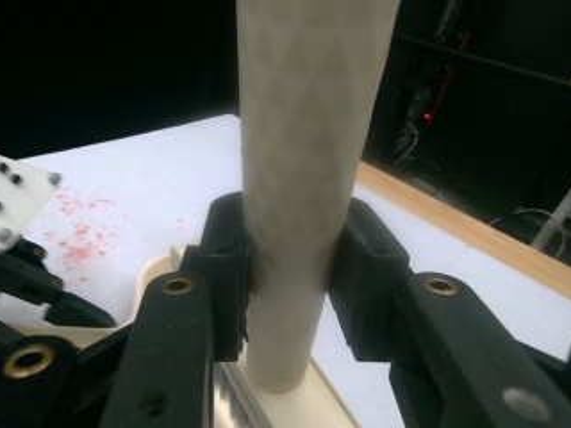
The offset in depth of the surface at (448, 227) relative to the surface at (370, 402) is 227 millimetres.
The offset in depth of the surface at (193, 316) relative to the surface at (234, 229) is -24 millimetres.
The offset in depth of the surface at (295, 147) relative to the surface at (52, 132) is -897 millimetres.
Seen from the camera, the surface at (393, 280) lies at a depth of 77 millimetres.
